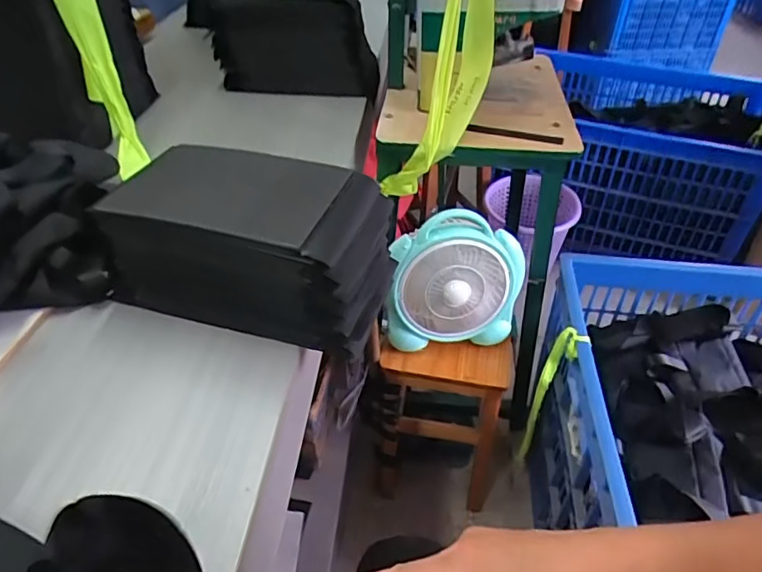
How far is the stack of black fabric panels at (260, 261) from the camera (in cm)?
60.1
